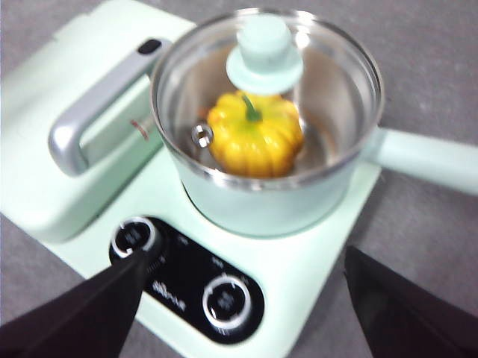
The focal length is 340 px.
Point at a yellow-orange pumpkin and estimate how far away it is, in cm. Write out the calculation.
Pixel: (258, 138)
Edges: (212, 129), (302, 140)
Apparent size = √((302 - 212)² + (140 - 129)²) = 91 px
Real size ≈ 7.4 cm
Depth = focal length × real size / apparent size = 340 × 7.4 / 91 = 27.6 cm
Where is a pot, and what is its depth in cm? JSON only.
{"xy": [269, 201], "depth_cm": 21.3}
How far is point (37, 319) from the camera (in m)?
0.077
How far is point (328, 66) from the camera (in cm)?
25.2
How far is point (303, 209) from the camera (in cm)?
23.5
